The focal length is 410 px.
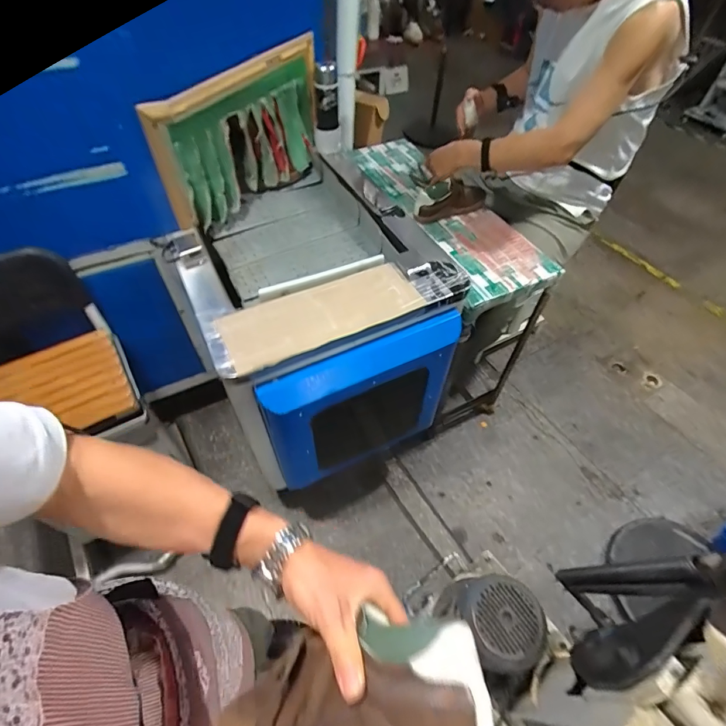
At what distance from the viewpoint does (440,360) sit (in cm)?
97.0

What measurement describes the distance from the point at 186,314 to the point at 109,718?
1036mm

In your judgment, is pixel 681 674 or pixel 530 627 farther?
pixel 530 627

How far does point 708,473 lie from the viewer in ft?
4.63

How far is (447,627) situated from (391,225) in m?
0.92

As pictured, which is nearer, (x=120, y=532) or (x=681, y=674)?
(x=120, y=532)

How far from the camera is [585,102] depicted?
88.0 centimetres

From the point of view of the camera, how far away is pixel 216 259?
0.99 metres

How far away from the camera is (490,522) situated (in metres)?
1.34

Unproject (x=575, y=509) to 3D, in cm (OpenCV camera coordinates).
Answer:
(69.5, 47.7, 135.0)

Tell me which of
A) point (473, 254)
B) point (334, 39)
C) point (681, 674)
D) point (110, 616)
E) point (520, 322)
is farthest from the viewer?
point (520, 322)

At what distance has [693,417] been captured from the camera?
153.8 centimetres

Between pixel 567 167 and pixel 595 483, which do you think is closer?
pixel 567 167

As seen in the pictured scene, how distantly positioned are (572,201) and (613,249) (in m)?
1.19

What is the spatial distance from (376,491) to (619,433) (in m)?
0.93

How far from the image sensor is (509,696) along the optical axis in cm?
87.8

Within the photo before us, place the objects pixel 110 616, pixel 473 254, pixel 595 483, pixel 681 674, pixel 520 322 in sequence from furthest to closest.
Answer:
pixel 520 322 > pixel 595 483 > pixel 473 254 > pixel 681 674 > pixel 110 616

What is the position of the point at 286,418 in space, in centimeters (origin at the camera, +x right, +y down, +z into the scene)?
(-16.0, 11.5, 85.9)

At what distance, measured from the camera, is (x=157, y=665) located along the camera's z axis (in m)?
0.40

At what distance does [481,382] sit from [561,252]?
0.64 m

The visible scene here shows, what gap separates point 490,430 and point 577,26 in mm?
1174

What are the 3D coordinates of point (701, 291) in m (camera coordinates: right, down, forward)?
(1.672, -0.352, 2.044)

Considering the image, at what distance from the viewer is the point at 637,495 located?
55.51 inches
